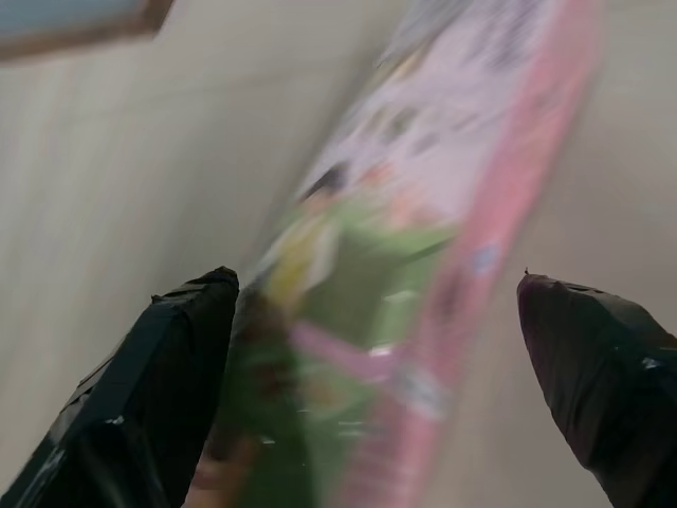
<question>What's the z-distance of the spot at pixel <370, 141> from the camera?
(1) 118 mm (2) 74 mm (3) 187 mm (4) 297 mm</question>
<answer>1</answer>
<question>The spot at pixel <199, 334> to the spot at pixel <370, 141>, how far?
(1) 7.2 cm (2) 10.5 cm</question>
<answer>1</answer>
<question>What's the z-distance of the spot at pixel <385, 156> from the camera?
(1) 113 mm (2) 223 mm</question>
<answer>1</answer>
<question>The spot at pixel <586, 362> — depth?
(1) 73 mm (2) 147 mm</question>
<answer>1</answer>
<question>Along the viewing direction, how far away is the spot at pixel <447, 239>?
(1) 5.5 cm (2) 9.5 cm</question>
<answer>2</answer>
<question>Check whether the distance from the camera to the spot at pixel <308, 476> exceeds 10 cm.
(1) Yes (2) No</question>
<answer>2</answer>
